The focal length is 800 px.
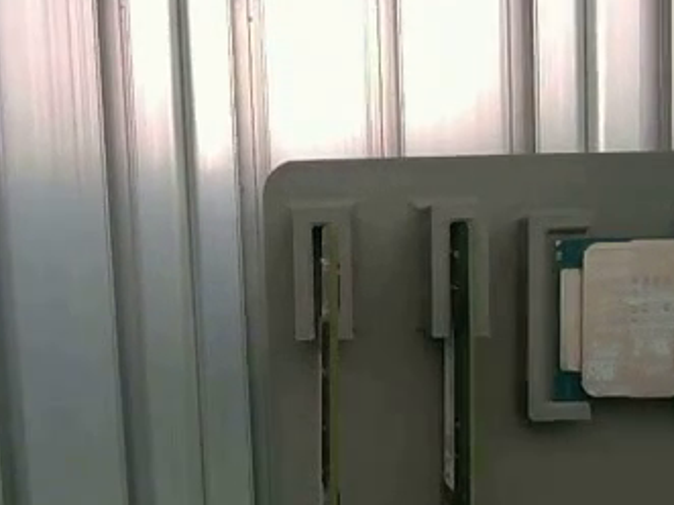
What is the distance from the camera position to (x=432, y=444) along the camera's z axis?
9.16 inches

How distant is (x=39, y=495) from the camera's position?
24.2 cm

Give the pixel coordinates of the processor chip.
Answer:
(650,318)

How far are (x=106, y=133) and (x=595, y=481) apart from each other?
7.10 inches

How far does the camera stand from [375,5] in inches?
9.72

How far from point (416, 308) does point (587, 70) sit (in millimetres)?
87

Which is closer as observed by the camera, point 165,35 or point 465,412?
point 465,412

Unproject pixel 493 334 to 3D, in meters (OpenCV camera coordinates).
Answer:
(0.045, 0.024, 0.233)

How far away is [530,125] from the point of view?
0.806 feet

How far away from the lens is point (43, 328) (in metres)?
0.242

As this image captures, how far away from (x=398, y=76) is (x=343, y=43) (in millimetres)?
19

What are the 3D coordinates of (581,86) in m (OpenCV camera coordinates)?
(0.072, -0.048, 0.245)

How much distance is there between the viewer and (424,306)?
0.228m

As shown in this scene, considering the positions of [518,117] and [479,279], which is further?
[518,117]

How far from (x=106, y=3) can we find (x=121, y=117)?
0.034m

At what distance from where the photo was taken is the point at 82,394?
0.795 ft

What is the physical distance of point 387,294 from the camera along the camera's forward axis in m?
0.233

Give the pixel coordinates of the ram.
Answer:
[332,418]

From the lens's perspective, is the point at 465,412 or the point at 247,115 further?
the point at 247,115
